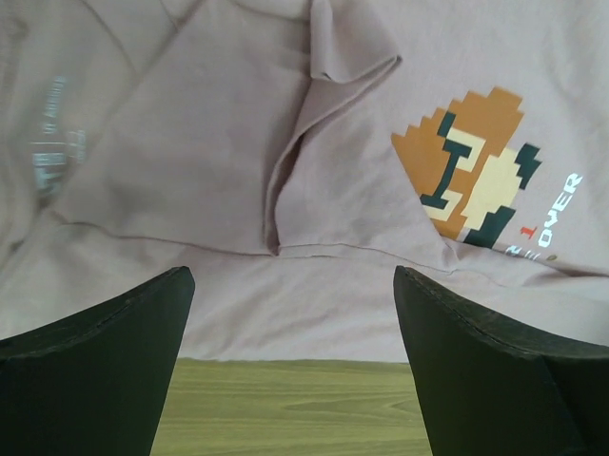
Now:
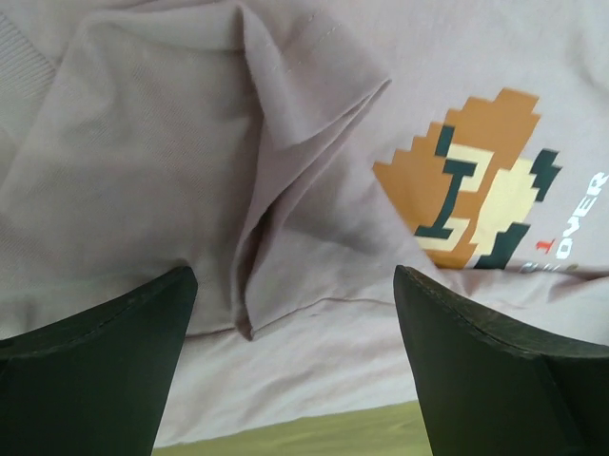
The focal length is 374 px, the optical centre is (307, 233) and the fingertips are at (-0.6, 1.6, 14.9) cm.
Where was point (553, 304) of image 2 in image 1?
[535, 290]
